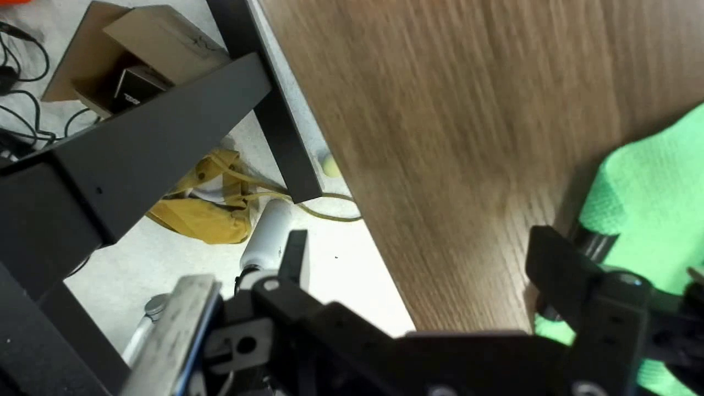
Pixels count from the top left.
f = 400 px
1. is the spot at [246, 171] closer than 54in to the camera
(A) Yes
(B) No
A
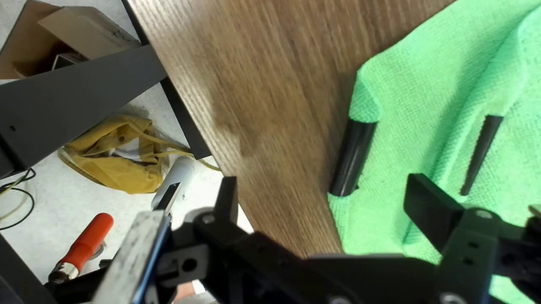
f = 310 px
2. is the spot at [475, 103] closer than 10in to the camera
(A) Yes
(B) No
A
